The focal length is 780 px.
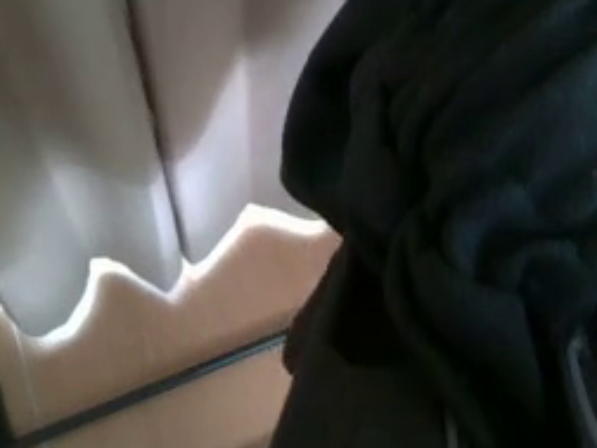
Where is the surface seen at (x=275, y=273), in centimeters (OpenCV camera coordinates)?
(-3.0, 8.0, 129.6)

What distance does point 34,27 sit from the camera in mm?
665

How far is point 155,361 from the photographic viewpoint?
1231 mm

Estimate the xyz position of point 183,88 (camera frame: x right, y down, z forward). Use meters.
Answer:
(-0.114, -0.141, 0.810)

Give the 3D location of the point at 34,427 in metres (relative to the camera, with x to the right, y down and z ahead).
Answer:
(-0.368, 0.288, 1.183)

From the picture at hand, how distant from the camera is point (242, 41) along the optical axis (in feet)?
2.538

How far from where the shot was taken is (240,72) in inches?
32.46

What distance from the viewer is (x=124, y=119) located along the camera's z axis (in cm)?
82.7

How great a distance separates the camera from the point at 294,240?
1.321 m

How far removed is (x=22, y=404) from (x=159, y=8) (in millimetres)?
735

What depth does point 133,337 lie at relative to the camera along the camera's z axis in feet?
4.090

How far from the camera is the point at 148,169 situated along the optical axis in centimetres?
93.3

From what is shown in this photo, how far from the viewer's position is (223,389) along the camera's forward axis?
4.005 feet
